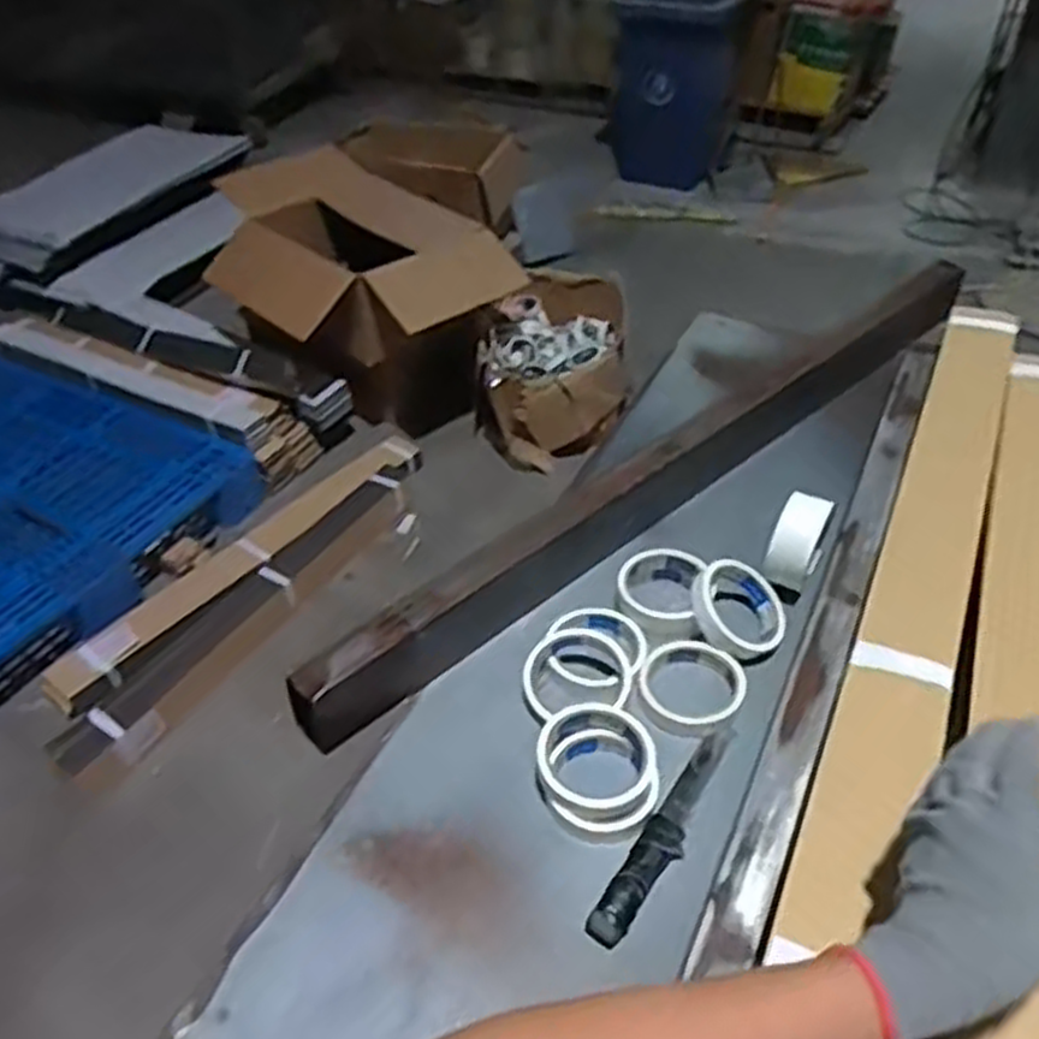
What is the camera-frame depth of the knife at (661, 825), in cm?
68.5
